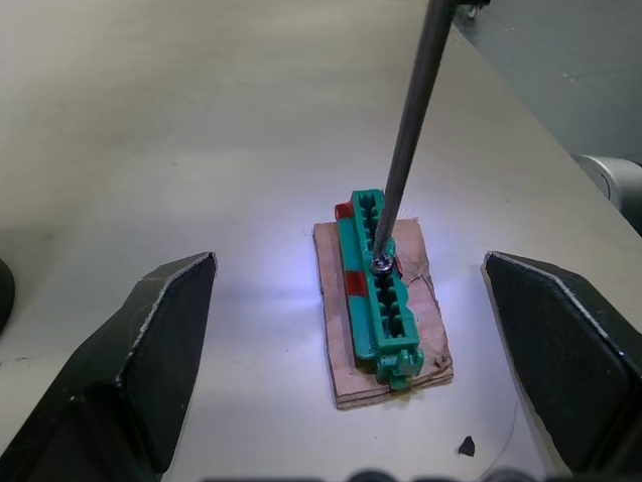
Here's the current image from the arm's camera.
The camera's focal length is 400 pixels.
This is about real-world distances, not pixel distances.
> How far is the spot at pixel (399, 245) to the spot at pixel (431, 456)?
4.8 cm
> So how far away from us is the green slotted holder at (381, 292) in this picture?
8.9 cm
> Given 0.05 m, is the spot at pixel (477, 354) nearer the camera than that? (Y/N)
N
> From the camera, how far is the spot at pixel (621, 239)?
10.6 cm
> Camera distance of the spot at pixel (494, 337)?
9.2 cm
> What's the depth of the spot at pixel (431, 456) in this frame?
7.6 cm
